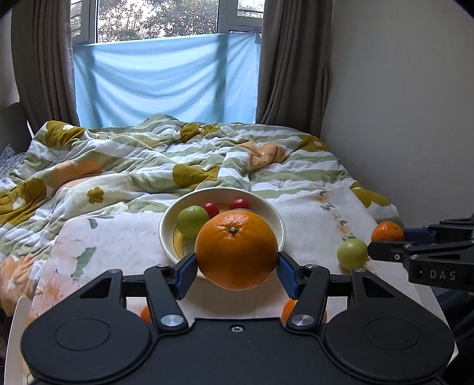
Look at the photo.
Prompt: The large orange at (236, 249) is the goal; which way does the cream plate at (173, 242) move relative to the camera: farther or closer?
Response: closer

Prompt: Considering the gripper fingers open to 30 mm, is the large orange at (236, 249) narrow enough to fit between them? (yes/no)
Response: no

